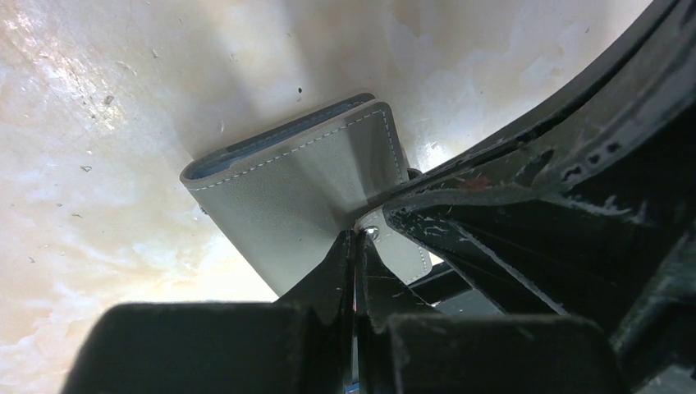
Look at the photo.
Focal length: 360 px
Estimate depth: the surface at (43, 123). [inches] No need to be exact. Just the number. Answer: 4
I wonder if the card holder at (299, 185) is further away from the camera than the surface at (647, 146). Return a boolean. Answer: true
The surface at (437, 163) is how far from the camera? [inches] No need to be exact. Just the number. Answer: 6
